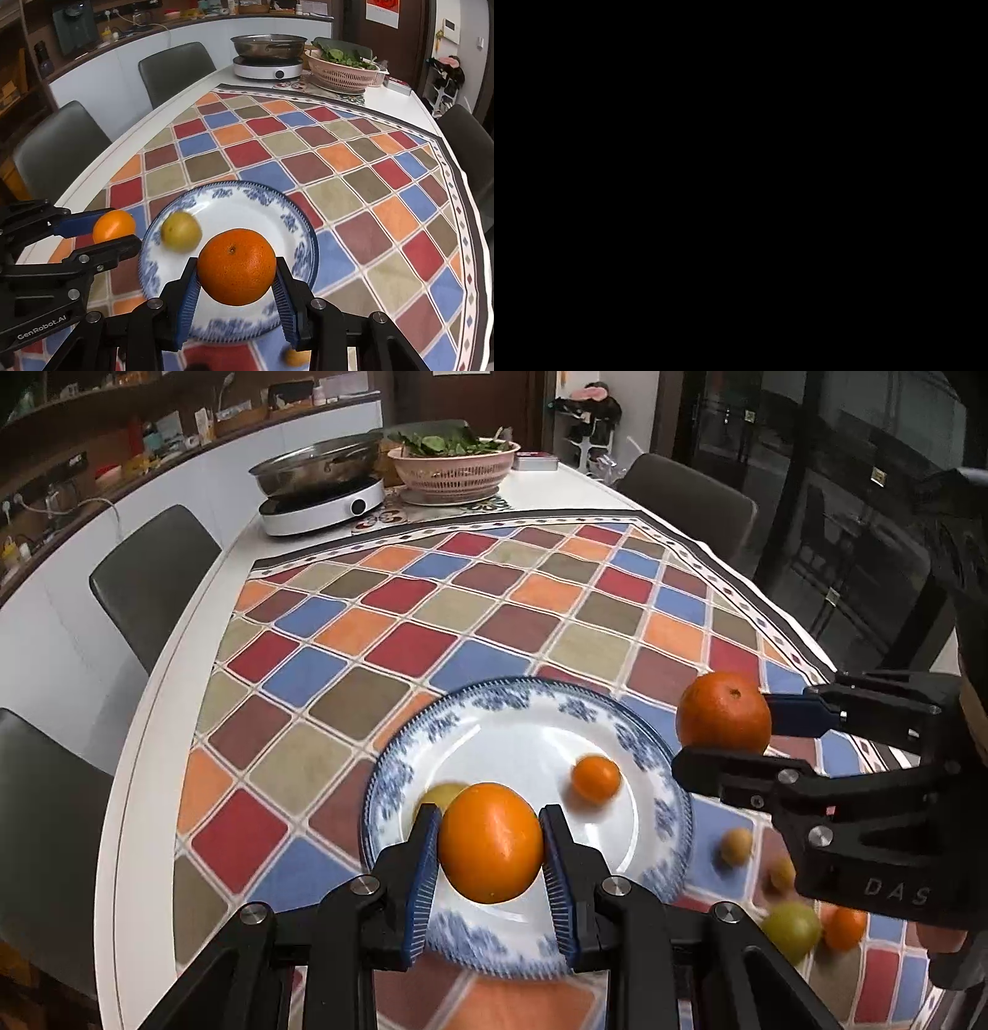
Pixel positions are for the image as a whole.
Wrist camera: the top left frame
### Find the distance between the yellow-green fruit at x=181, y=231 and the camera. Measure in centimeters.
The camera sees the yellow-green fruit at x=181, y=231 at a depth of 23.3 cm.

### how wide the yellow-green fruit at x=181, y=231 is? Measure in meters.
The width across the yellow-green fruit at x=181, y=231 works out to 0.048 m.

